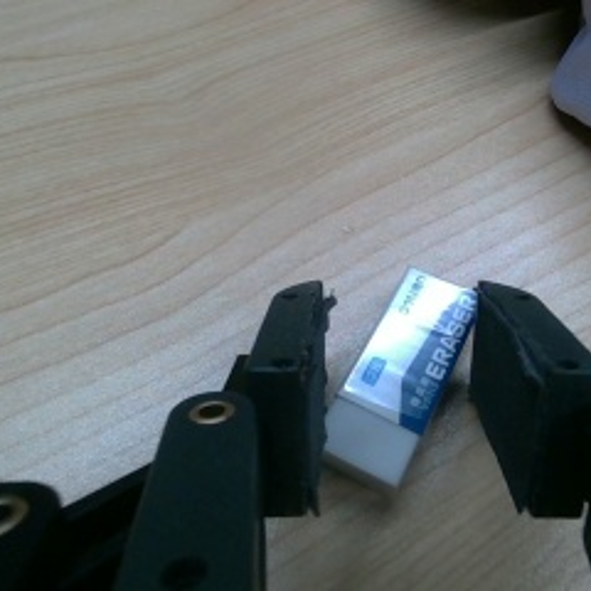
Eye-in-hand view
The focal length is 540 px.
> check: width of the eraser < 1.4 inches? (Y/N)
Y
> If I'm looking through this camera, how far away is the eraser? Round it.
The camera is 4 inches from the eraser.
